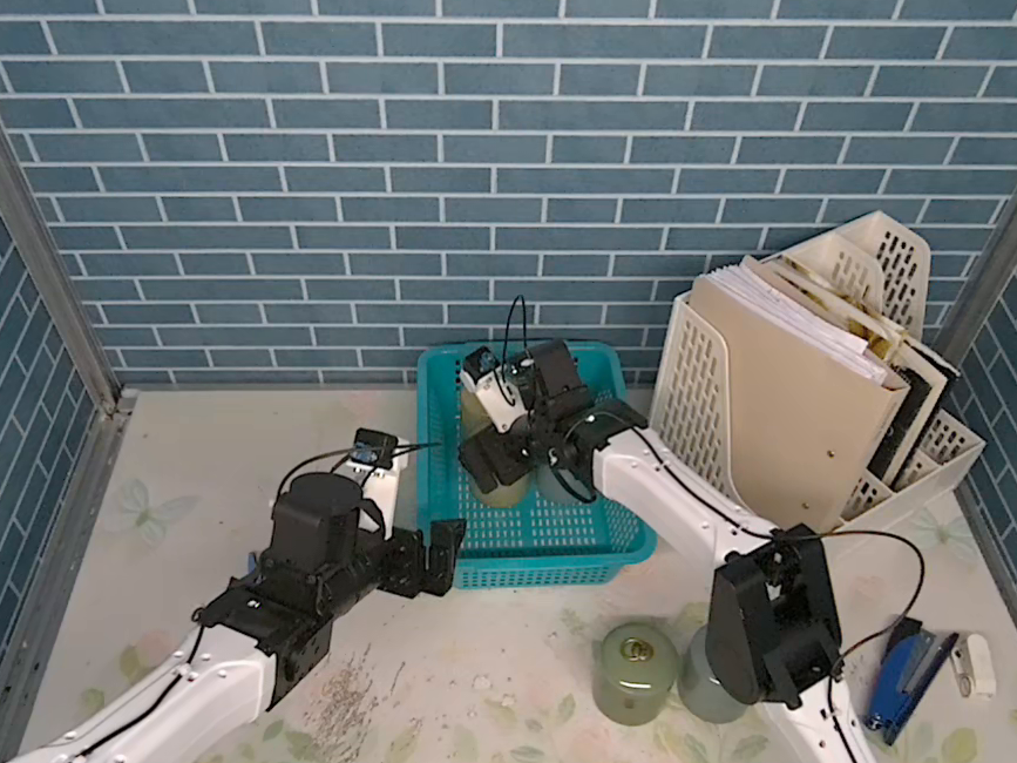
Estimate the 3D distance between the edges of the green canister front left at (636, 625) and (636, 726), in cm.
11.3
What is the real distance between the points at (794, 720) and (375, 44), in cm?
76.7
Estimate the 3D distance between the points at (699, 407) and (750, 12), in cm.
41.3
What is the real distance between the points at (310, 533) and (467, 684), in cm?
38.4
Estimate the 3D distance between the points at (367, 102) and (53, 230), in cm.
43.7
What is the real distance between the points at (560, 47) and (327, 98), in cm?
25.7
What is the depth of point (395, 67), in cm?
91.9
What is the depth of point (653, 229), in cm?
107.5
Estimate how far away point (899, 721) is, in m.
0.895
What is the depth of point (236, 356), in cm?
123.2
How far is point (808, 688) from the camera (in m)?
0.679
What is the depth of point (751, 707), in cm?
68.3
